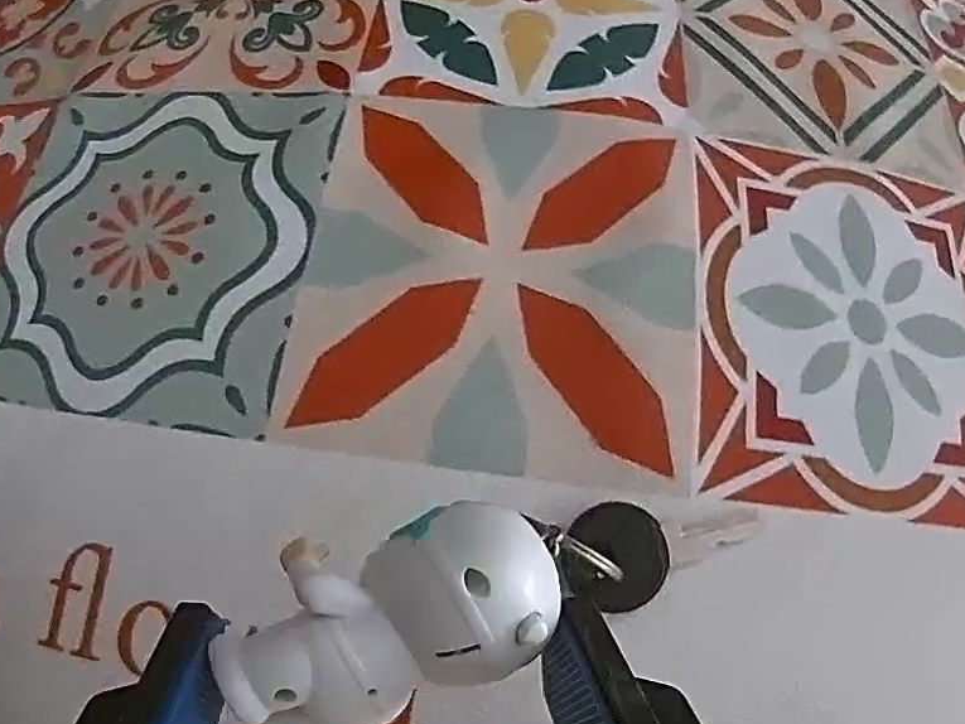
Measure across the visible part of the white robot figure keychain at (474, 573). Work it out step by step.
Actual size ≈ 2.5 cm
Opposite edges: (445, 505), (516, 670)
Size in the image = √((516 - 445)² + (670 - 505)²) = 180 px
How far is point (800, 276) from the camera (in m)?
0.165
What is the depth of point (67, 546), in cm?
16.4
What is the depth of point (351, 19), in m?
0.209
